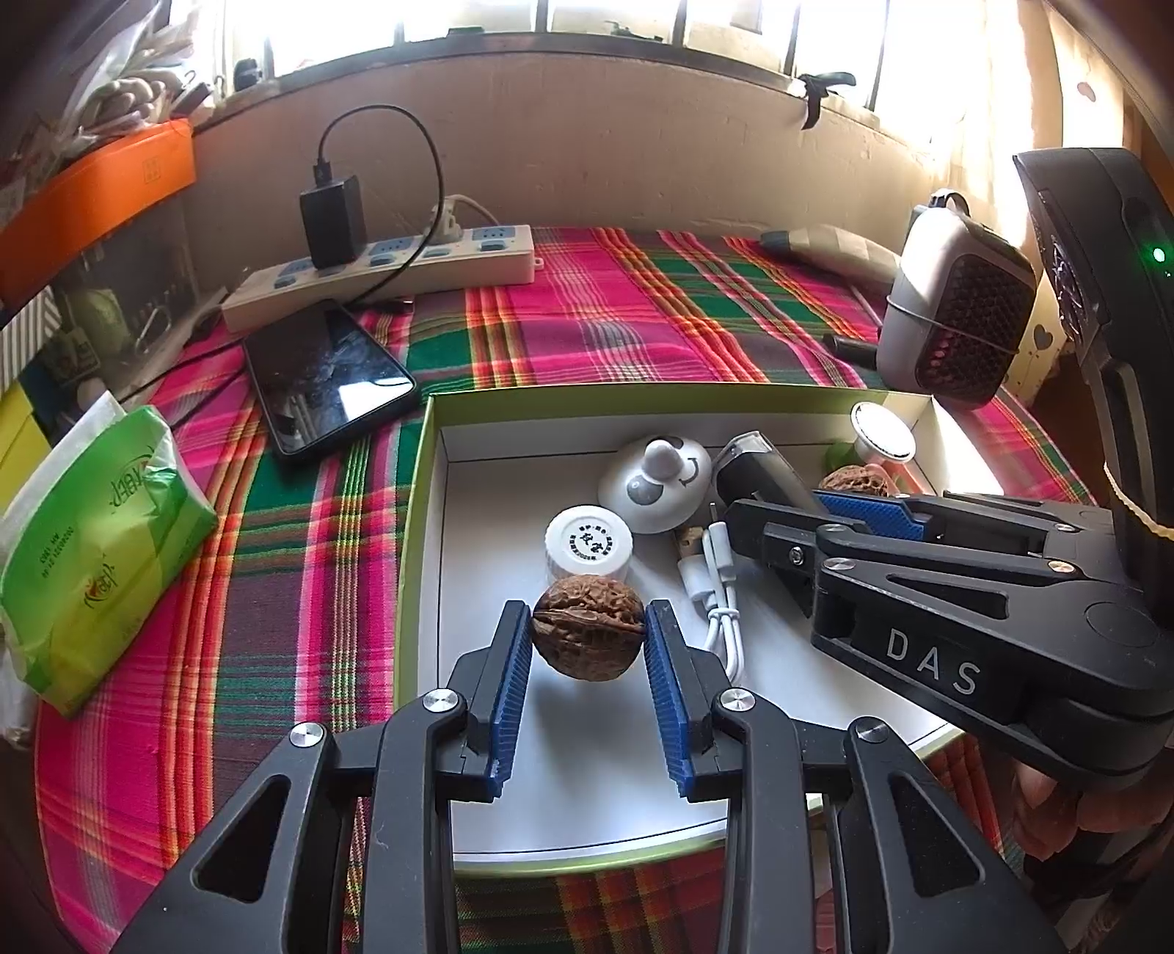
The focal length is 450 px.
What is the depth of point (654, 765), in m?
0.111
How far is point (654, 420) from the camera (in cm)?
17.3
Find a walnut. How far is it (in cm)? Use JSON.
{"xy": [588, 621], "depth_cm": 10.8}
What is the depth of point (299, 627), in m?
0.129
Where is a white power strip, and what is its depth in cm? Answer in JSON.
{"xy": [499, 253], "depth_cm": 27.6}
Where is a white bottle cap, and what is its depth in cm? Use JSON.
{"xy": [585, 538], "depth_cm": 13.6}
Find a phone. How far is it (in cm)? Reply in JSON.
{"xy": [328, 382], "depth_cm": 19.9}
